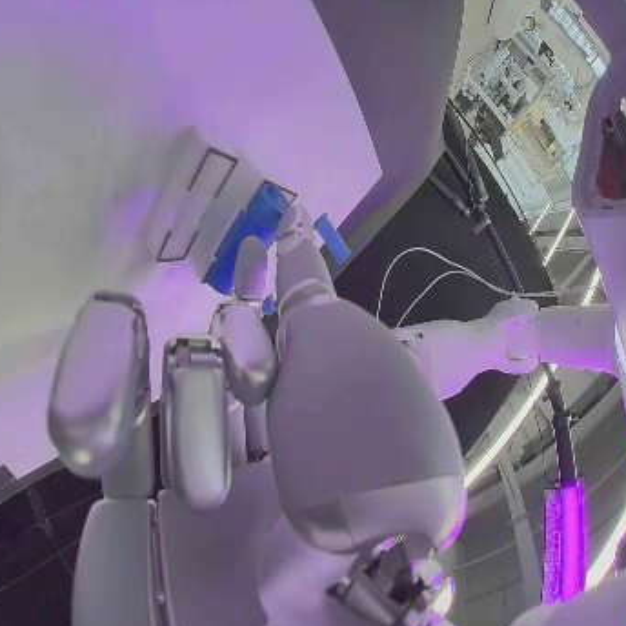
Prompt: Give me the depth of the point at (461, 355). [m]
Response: 0.363 m, roughly.

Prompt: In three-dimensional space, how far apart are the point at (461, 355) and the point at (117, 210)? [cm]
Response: It's about 44.3 cm.

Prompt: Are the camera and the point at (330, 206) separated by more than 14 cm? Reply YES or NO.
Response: YES

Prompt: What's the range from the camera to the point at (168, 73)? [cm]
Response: Close to 5.8 cm.

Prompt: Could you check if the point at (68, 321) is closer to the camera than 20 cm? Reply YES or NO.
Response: YES

